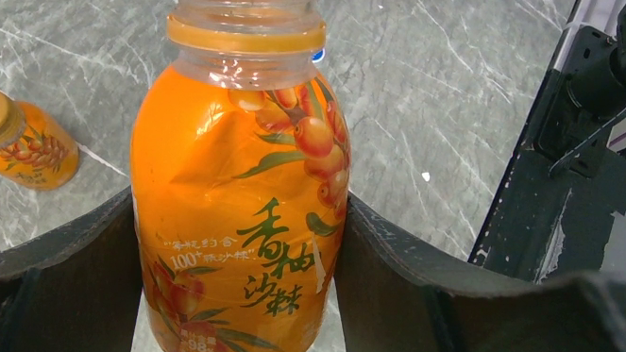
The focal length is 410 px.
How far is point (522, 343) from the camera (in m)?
0.044
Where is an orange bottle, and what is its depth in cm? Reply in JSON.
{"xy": [240, 145], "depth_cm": 9.1}
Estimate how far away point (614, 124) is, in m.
0.445
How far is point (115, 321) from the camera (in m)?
0.108
